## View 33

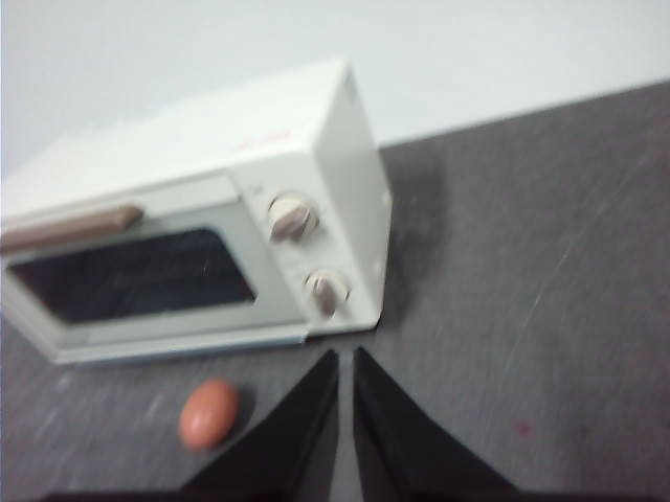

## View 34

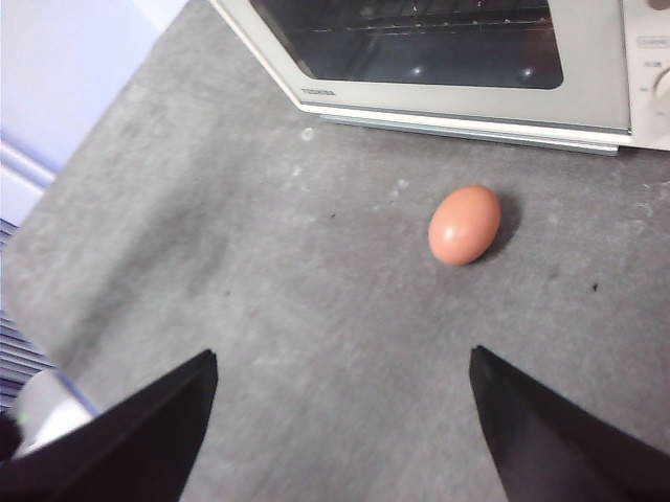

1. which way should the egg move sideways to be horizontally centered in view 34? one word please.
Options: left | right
left
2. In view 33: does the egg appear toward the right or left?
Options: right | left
left
